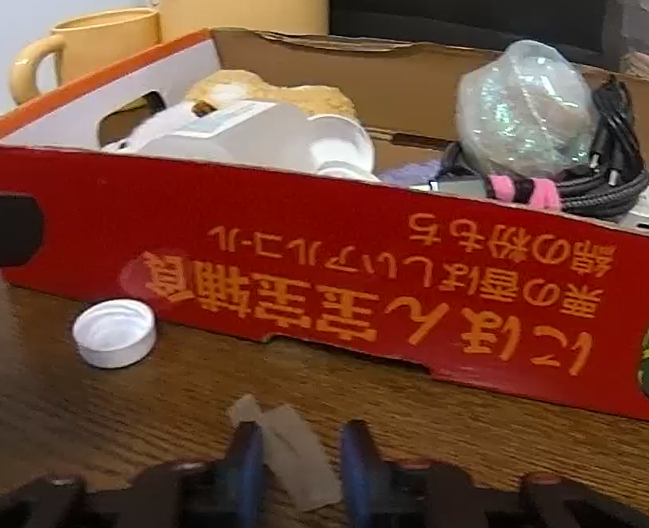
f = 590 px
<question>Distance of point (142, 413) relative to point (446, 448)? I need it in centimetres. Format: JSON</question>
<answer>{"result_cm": 9.7}</answer>
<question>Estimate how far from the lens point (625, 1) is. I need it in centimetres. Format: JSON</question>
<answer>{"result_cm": 38.9}</answer>
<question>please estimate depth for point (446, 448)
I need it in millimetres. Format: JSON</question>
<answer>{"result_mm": 172}</answer>
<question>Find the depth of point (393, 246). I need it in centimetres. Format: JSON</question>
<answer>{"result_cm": 17.0}</answer>
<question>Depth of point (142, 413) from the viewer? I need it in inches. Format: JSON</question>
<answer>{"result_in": 7.2}</answer>
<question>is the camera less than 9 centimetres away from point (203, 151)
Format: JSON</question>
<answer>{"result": false}</answer>
